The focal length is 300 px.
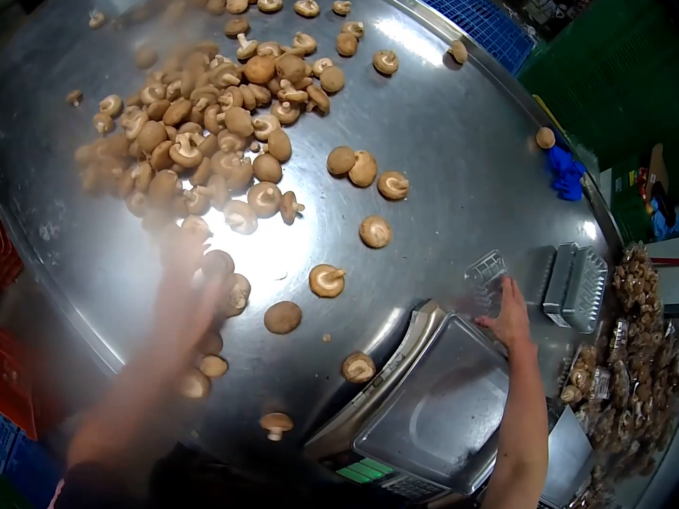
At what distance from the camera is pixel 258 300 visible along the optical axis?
461 millimetres

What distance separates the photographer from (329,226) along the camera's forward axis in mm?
494

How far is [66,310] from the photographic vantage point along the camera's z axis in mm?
342

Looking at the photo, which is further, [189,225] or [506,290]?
[506,290]

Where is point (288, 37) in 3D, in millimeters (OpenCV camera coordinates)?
(-87, -457, 502)

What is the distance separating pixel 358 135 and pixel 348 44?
208 mm

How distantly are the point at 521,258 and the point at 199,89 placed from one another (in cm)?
73.3

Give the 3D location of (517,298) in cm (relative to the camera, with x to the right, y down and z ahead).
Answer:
(34.2, 8.4, 48.8)

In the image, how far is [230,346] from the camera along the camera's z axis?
0.44 m

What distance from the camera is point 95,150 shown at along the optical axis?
0.37 metres

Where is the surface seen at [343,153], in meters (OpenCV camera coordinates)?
(0.009, -0.163, 0.466)

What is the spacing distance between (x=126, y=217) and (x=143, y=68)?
1.082 feet

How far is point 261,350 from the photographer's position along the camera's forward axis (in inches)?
17.76

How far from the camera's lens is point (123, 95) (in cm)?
41.0

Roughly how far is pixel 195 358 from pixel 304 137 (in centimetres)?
41.4

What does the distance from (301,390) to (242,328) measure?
0.479 feet

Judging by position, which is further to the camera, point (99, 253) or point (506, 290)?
point (506, 290)

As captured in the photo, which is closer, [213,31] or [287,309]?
[287,309]

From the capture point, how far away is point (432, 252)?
1.750 ft

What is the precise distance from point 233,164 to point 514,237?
59.2 centimetres

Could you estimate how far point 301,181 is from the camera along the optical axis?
1.610 ft
